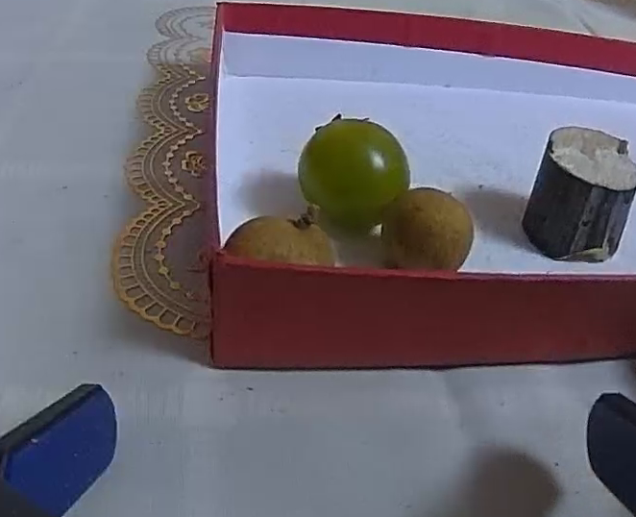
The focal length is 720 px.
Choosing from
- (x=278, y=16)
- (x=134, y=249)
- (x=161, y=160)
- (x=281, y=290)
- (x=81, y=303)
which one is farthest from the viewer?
(x=278, y=16)

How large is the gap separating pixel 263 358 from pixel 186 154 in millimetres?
111

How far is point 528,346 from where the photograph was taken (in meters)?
0.181

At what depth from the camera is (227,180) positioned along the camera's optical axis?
0.244m

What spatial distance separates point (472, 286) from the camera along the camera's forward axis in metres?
0.166

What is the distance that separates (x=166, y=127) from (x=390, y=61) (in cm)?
11.1

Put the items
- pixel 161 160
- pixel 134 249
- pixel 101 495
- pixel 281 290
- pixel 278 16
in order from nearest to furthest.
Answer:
pixel 101 495 < pixel 281 290 < pixel 134 249 < pixel 161 160 < pixel 278 16

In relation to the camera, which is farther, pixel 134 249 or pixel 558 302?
pixel 134 249

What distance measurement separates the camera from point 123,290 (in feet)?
0.641

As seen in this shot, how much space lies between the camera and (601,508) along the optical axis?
0.492ft

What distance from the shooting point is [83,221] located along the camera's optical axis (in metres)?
0.220

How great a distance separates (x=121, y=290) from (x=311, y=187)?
2.56 inches

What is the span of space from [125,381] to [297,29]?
197mm

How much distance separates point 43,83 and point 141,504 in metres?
0.221

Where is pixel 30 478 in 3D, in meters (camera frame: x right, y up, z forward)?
(-0.046, -0.035, 0.104)

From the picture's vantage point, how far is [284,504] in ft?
0.480

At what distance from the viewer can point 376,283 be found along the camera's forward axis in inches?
6.39

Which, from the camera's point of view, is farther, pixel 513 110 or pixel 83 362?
pixel 513 110

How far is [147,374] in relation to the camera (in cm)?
17.2

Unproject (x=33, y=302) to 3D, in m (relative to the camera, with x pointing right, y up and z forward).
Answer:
(-0.078, -0.012, 0.187)

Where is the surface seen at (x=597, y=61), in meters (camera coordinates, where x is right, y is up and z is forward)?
(0.142, 0.100, 0.337)

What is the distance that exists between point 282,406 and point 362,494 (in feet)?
0.100

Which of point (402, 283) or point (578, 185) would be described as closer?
point (402, 283)
